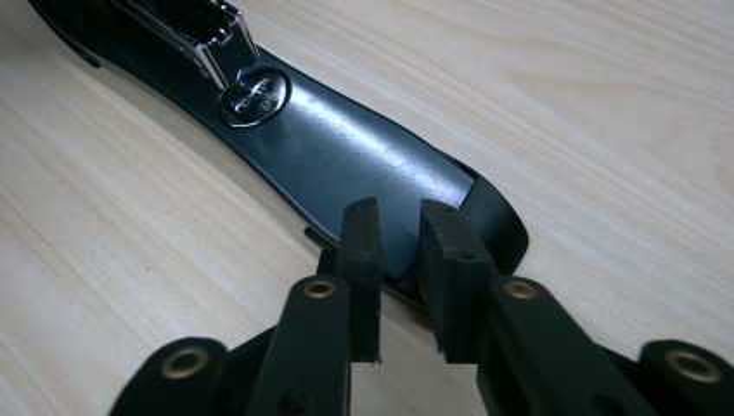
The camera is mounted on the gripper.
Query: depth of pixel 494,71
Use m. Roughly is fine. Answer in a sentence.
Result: Pixel 494,71 is at a depth of 0.15 metres.
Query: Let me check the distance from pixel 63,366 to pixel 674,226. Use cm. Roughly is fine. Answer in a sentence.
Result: Taking depth into account, pixel 63,366 and pixel 674,226 are 21 centimetres apart.
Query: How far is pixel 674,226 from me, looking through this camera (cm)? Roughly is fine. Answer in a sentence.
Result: Along the camera's viewing axis, pixel 674,226 is 13 centimetres out.
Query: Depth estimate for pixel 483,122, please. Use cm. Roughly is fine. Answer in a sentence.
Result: Seen from the camera, pixel 483,122 lies at a depth of 14 centimetres.
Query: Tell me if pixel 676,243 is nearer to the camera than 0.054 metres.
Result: no
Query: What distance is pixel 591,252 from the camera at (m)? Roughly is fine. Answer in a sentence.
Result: Pixel 591,252 lies at roughly 0.12 metres from the camera.
